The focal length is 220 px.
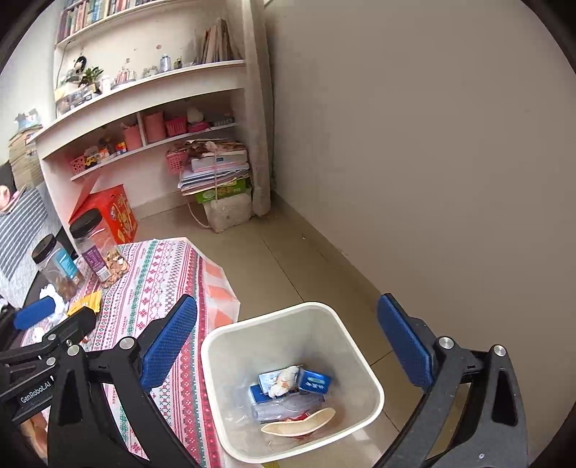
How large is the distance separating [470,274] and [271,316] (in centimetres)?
38.0

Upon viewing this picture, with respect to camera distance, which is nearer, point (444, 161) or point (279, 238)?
point (444, 161)

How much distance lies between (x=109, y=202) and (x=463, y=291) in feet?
4.24

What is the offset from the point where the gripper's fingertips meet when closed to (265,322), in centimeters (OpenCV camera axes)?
(-3.9, 10.7, 21.5)

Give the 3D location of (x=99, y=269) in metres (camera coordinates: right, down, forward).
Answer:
(-0.426, 0.077, 0.362)

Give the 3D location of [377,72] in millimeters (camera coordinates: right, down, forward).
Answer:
(199, -361, 365)

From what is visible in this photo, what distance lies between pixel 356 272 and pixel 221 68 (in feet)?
2.94

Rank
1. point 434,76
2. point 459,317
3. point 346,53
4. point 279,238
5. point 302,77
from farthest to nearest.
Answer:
point 279,238 > point 302,77 > point 346,53 > point 459,317 > point 434,76

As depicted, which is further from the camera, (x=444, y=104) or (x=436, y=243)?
(x=436, y=243)

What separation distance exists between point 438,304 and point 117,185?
1470mm

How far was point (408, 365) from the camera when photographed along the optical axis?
6.9 cm

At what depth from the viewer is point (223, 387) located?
0.30 meters

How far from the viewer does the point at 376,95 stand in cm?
39.8

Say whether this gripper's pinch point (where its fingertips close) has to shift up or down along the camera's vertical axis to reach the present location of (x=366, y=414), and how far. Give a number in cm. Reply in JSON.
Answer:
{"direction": "down", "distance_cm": 21.6}

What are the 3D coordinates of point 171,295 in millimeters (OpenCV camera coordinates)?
(-228, 116, 377)

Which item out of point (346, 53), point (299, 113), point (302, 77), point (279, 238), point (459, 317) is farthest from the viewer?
point (279, 238)

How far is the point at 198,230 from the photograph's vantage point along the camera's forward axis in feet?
3.38

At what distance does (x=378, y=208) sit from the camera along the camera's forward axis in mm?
520

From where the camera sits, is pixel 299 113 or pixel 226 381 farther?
pixel 299 113

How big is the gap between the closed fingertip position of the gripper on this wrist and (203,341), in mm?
262

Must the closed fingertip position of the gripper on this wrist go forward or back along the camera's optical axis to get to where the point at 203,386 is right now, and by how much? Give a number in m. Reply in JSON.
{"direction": "forward", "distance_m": 0.115}

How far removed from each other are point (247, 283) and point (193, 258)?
27.2 cm

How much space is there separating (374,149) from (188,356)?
0.56 m

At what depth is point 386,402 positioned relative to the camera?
39.1cm

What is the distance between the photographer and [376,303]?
1.969ft

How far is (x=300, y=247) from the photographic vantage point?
2.954ft

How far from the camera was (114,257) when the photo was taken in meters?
0.40
